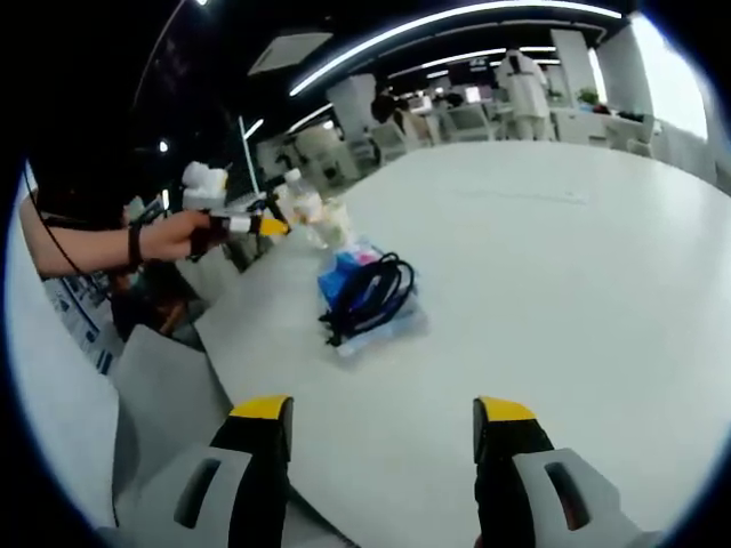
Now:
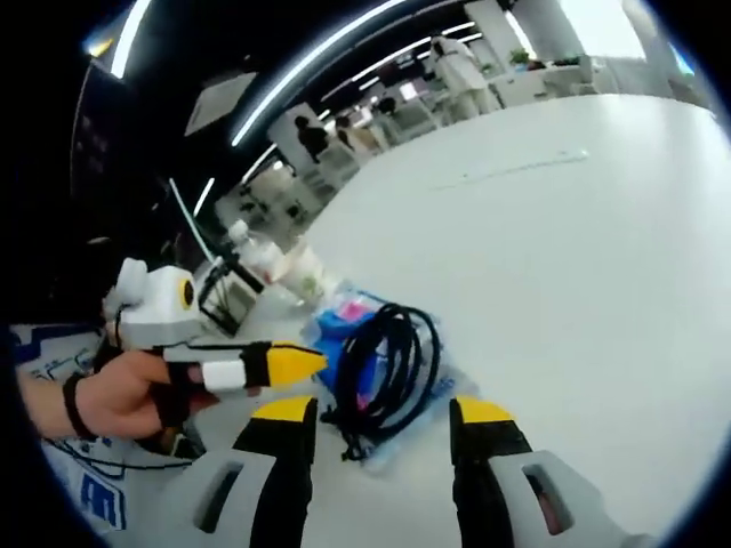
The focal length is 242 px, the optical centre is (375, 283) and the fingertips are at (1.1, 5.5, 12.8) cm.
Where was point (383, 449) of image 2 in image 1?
[353, 341]
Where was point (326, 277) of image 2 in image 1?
[350, 231]
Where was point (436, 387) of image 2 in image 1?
[400, 313]
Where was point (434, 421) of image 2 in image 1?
[395, 337]
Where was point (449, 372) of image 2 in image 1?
[413, 307]
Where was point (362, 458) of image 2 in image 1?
[338, 345]
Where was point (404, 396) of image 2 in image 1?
[379, 310]
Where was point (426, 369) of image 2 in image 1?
[399, 303]
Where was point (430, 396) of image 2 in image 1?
[393, 316]
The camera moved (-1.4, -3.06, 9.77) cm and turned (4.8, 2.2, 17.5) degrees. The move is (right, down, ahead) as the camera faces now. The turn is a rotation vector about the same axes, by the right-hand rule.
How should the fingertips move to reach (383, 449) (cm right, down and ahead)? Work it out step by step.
Same point in image 1: (353, 341)
Lens distortion: too large to triangulate
Depth ~ 13.7 cm
Right of the camera ~ 0.5 cm
Down from the camera ~ 11.3 cm
Offset = (right, down, depth) - fingertips = (0.5, 11.3, 13.7) - (1.1, 5.5, 12.8) = (-0.6, 5.8, 0.9) cm
Between the fingers? no
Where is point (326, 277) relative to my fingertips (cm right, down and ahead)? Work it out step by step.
Same point in image 1: (350, 231)
Lens distortion: too large to triangulate
Depth ~ 35.4 cm
Right of the camera ~ -7.4 cm
Down from the camera ~ -0.9 cm
Offset = (right, down, depth) - fingertips = (-7.4, -0.9, 35.4) - (1.1, 5.5, 12.8) = (-8.5, -6.4, 22.6) cm
Between the fingers? no
